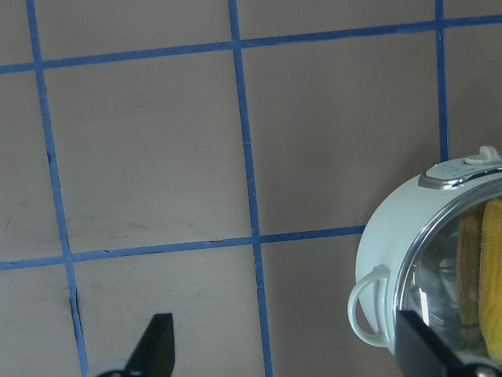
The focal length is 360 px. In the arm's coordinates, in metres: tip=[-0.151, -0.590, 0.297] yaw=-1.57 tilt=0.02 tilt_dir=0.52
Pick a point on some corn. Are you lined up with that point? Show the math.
Corn: at (490, 263)
Spot straight below the gripper: (265, 214)
Gap right in the picture ≈ 0.234 m
Gap up in the picture ≈ -0.043 m
Picture right, in the arm's axes = (cos(yaw), sin(yaw)) = (cos(-1.57), sin(-1.57)) = (0.001, -1.000)
Picture up, in the arm's axes = (-sin(yaw), cos(yaw)) = (1.000, 0.001)
Move = gap right × picture right + gap up × picture up = 0.234 × (0.001, -1.000) + (-0.043) × (1.000, 0.001) = (-0.043, -0.234) m
New position = tip + move = (-0.151, -0.590) + (-0.043, -0.234) = (-0.194, -0.824) m
Length of the move = √((-0.043)² + (-0.234)²) = 0.238 m
Lined up (within 0.02 m)? 0.238 ≥ 0.02, so no
